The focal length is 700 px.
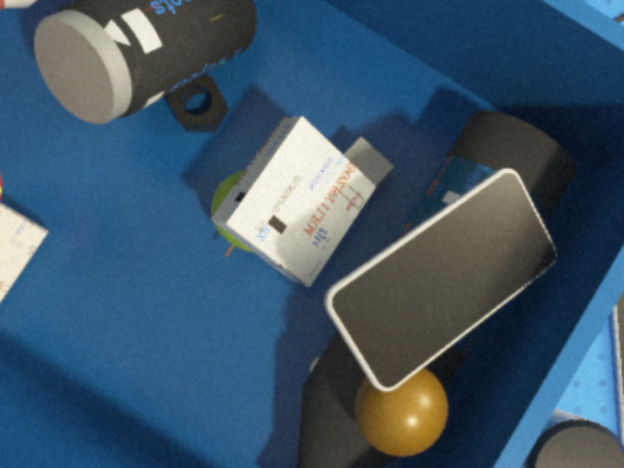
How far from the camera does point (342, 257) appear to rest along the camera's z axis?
0.55 meters

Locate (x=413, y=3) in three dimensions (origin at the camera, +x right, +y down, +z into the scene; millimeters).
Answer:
(71, -161, 494)

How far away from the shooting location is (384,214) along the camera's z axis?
0.55 metres

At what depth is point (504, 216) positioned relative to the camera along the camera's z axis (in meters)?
0.41

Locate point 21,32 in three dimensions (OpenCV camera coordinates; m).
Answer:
(-0.230, -0.159, 0.583)

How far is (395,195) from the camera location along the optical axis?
0.56m

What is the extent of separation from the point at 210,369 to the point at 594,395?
0.30m

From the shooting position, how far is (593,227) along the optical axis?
46.3cm

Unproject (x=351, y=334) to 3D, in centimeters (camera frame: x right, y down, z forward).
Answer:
(2.2, 5.5, 38.5)

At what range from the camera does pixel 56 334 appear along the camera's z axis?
1.798 feet

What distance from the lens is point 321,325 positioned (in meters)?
0.54

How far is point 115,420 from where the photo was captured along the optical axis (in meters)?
0.54

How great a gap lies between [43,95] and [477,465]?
0.43m

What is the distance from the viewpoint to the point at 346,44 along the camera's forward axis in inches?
22.61
